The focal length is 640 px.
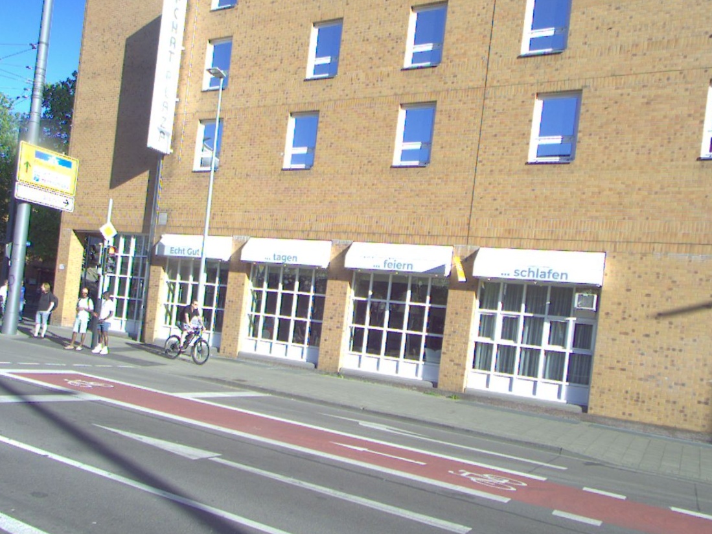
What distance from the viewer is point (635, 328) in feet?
51.0

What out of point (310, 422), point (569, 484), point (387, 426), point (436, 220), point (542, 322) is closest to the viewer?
point (569, 484)

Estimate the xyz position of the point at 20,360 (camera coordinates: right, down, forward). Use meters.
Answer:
(-7.67, 2.04, 14.01)

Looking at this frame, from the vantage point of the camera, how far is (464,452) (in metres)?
9.96

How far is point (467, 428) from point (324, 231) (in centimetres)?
906

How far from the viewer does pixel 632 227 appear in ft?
52.2

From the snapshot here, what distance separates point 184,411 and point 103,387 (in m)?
2.48

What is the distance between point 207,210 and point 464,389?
10771mm

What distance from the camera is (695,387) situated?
14792 millimetres

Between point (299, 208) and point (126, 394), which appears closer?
point (126, 394)

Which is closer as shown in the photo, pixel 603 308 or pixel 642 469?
pixel 642 469

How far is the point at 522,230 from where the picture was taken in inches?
673

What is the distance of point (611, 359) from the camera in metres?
15.6

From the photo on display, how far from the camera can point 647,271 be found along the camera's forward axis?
15589 millimetres

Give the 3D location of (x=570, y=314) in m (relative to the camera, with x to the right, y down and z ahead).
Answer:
(5.43, 1.19, 16.63)

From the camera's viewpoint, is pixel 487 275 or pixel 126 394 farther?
pixel 487 275

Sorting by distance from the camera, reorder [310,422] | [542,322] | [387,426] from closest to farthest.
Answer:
[310,422]
[387,426]
[542,322]

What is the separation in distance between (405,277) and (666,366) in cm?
719

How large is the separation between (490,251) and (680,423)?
5968 millimetres

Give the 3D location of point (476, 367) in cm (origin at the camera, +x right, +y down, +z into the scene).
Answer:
(327, 267, 1759)

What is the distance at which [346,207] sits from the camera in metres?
19.6

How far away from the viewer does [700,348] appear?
585 inches

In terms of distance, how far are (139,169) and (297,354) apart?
32.0ft
